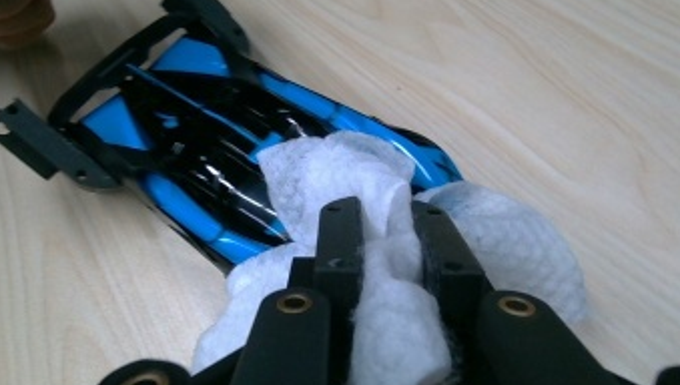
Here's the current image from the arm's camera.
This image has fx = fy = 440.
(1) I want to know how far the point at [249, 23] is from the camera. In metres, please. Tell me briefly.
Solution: Around 0.216 m.
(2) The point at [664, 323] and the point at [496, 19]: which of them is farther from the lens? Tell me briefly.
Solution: The more distant is the point at [496, 19].
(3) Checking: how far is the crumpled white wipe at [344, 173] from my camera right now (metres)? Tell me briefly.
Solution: The crumpled white wipe at [344, 173] sits about 0.099 m away.
